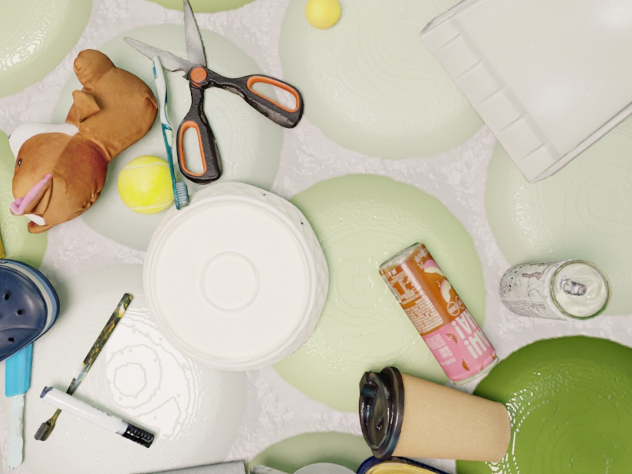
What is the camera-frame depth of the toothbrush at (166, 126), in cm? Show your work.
Edge pixels: (155, 59), (183, 208)
Real span across the view ≈ 16.6 cm
Span in the image = √((183 − 155)² + (208 − 59)²) = 152 px
Focal length ≈ 700 px
Depth = focal length × real span / span in the image = 700 × 16.6 / 152 = 76.4 cm
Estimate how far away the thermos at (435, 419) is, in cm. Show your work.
Edge pixels: (358, 413), (510, 418)
Real span across the view ≈ 15.6 cm
Span in the image = √((510 − 358)² + (418 − 413)²) = 152 px
Depth = focal length × real span / span in the image = 700 × 15.6 / 152 = 71.8 cm
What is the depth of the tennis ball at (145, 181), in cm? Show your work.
Edge pixels: (145, 155), (145, 214)
Real span across the view ≈ 6.5 cm
Span in the image = 214 − 155 = 59 px
Depth = focal length × real span / span in the image = 700 × 6.5 / 59 = 77.1 cm
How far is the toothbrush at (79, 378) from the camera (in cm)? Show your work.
Edge pixels: (131, 294), (38, 440)
Real span across the view ≈ 19.0 cm
Span in the image = √((131 − 38)² + (440 − 294)²) = 173 px
Depth = focal length × real span / span in the image = 700 × 19.0 / 173 = 76.9 cm
